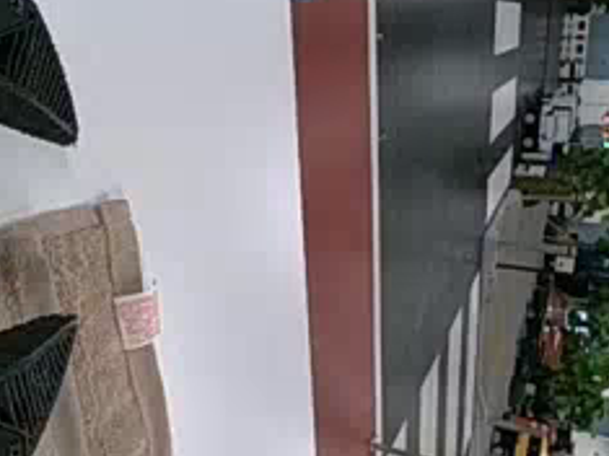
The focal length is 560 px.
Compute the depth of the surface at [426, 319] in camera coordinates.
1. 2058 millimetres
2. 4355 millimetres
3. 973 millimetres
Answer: 2
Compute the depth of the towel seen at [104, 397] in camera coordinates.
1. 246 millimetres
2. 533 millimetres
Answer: 1
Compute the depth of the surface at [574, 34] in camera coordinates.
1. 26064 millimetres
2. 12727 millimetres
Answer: 2
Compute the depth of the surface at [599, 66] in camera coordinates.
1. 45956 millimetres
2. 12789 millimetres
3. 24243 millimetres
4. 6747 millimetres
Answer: 2
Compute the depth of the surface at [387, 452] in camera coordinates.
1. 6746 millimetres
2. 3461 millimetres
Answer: 2
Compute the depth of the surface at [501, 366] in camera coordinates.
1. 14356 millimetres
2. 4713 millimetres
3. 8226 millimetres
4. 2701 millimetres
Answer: 3
